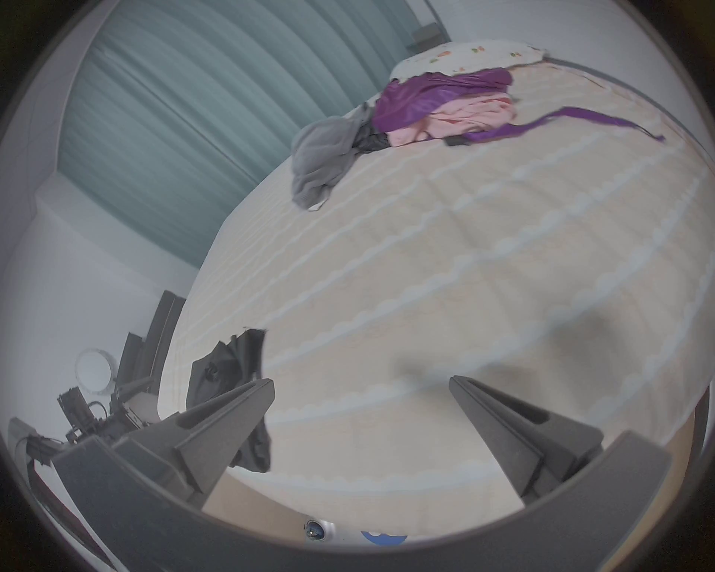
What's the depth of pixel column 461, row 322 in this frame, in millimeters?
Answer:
It's 143 millimeters away.
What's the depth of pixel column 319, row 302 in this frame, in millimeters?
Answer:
It's 249 millimeters away.
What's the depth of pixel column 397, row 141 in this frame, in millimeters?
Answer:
It's 322 millimeters away.
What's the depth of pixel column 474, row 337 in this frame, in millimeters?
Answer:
It's 132 millimeters away.
